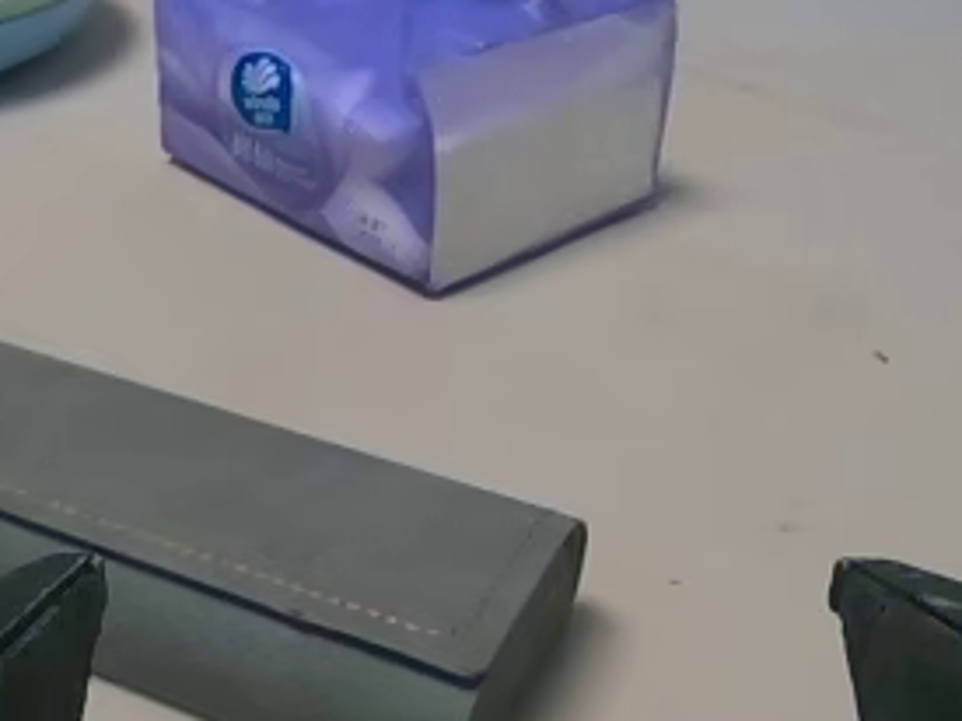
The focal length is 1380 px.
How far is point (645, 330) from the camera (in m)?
0.35
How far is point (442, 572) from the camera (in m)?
0.23
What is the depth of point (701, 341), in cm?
34.4
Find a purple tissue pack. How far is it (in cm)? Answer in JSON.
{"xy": [446, 124], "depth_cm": 33.5}
